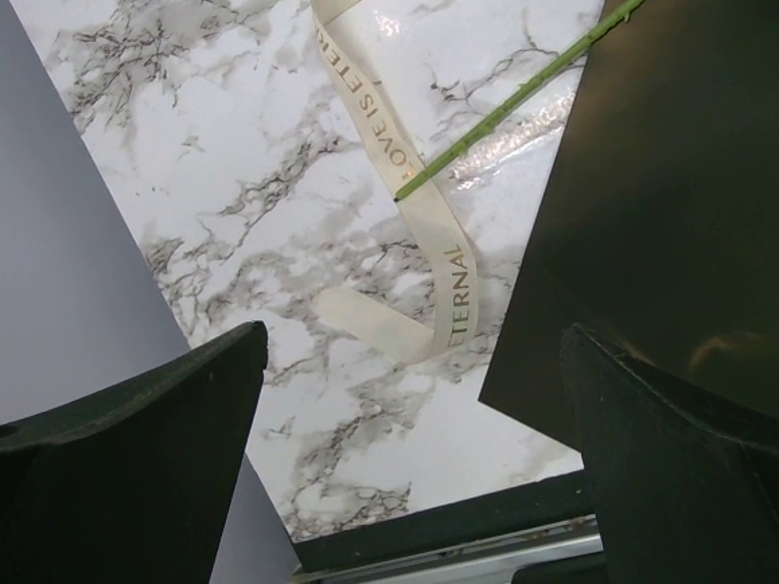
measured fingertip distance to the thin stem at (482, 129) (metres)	0.148
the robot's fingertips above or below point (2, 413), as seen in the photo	above
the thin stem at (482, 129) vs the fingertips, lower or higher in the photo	higher
